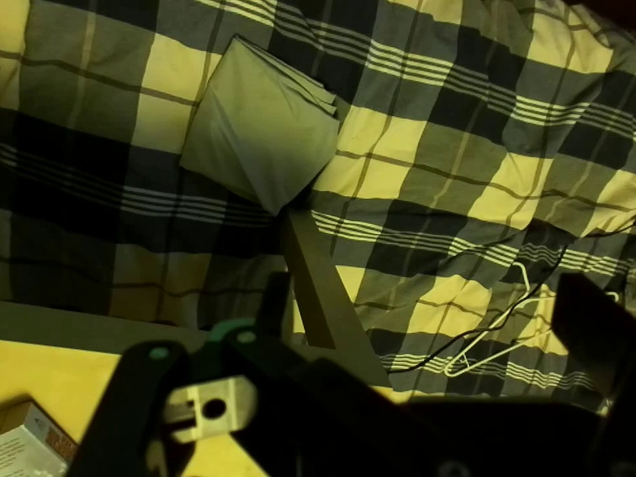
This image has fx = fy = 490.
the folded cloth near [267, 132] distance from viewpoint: 72 cm
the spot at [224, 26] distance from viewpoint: 65 cm
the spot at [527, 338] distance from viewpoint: 109 cm
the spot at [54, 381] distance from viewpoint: 41 cm
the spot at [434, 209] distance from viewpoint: 88 cm
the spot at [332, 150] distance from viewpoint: 75 cm
